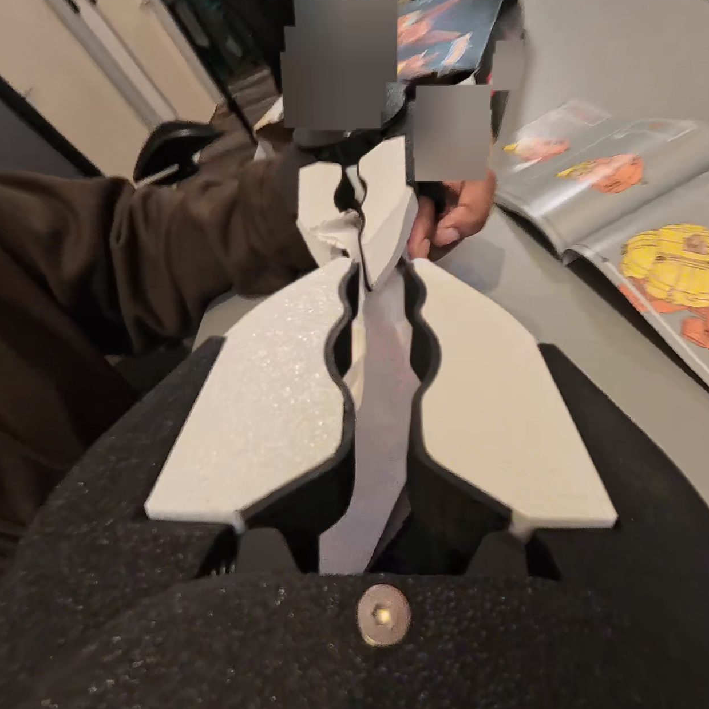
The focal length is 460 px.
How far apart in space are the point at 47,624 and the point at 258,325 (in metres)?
0.057

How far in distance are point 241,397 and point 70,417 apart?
14.46 inches

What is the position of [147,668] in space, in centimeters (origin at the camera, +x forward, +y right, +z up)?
(5.2, -2.0, -3.0)

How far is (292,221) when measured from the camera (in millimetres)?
371

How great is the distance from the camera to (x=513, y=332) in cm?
9.8

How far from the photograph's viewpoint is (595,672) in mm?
50

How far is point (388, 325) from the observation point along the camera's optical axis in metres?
0.335

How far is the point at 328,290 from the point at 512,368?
4.7cm

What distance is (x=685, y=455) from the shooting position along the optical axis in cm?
21.4

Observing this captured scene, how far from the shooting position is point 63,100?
2.409 metres

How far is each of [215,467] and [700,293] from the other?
0.265 metres

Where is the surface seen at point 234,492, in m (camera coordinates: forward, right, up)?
(0.070, -0.017, -0.019)

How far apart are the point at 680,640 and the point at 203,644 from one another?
5.3 centimetres

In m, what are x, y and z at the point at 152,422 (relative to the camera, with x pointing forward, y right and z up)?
(0.081, -0.033, -0.010)

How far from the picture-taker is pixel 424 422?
79 mm

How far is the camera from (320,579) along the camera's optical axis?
0.058 meters

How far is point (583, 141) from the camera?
354 millimetres
